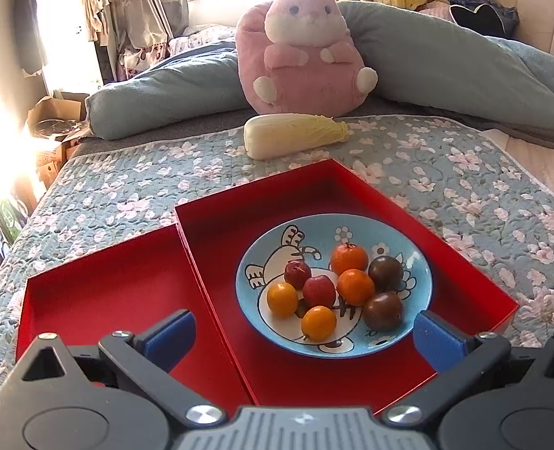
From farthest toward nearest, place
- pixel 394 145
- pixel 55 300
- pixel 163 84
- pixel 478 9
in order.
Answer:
pixel 478 9, pixel 163 84, pixel 394 145, pixel 55 300

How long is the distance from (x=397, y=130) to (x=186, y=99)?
20.31 inches

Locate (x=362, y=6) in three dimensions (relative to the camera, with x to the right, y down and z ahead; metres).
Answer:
(0.222, -0.607, 0.776)

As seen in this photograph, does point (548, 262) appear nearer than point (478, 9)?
Yes

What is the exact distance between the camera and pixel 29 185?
138.3 centimetres

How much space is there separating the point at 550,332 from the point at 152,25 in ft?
8.182

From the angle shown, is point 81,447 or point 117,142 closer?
point 81,447

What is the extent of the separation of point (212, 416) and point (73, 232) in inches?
21.95

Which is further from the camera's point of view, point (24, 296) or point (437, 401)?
point (24, 296)

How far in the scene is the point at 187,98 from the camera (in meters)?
0.803

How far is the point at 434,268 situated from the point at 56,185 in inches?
29.49

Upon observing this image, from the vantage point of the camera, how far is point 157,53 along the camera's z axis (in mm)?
1948

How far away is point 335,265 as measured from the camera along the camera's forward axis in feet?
1.169

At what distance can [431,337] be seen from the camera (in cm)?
11.6

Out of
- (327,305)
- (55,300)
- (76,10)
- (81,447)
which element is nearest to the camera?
(81,447)

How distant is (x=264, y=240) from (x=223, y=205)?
8.2cm

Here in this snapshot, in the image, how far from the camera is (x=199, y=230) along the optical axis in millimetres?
436

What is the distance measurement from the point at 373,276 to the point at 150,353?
269mm

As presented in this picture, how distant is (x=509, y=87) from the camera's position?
638 mm

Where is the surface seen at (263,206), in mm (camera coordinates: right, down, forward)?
(-19, -25, 461)

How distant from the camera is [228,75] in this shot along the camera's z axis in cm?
81.2

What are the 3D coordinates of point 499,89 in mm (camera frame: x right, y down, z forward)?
(530, -337, 647)

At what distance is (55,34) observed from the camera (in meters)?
1.681
